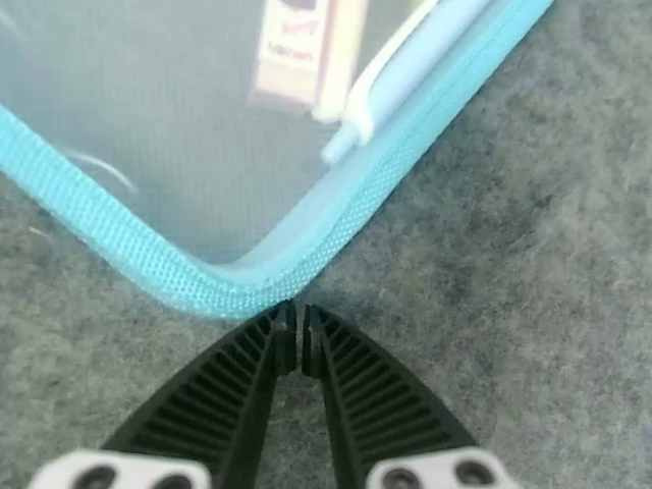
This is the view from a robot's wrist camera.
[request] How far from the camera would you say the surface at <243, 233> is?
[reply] 5.1 inches
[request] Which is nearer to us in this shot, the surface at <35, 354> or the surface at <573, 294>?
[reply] the surface at <35, 354>
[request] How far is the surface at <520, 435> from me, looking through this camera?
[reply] 6.0 inches
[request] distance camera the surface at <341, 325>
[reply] 4.6 inches
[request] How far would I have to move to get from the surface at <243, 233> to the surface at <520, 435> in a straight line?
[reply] 4.4 inches
